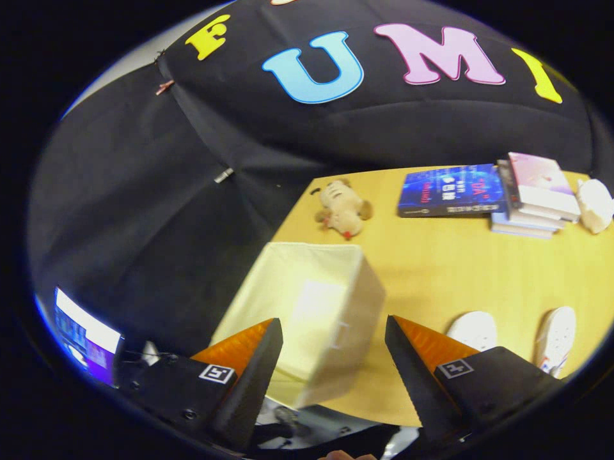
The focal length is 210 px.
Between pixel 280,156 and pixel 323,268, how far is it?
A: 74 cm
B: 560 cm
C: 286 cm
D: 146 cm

A

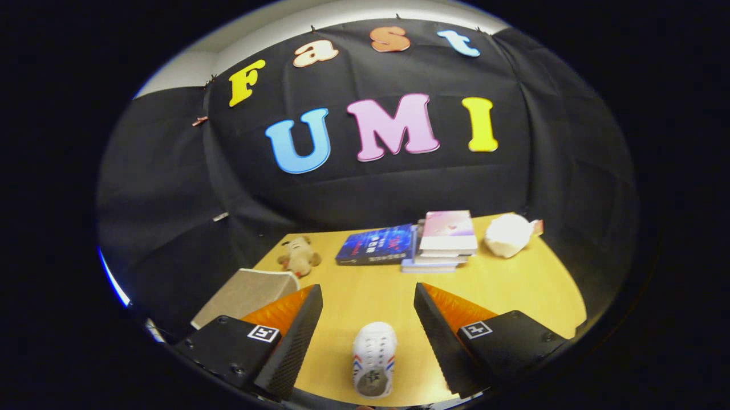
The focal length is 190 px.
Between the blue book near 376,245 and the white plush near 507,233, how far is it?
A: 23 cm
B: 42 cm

B

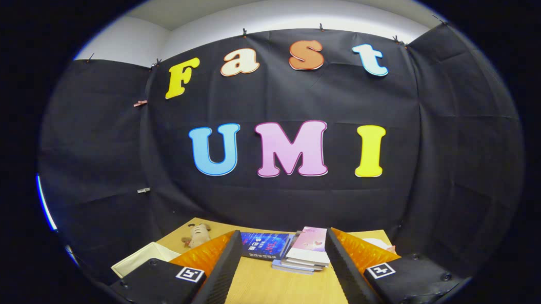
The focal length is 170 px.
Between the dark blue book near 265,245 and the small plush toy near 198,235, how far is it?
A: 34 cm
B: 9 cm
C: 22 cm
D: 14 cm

A

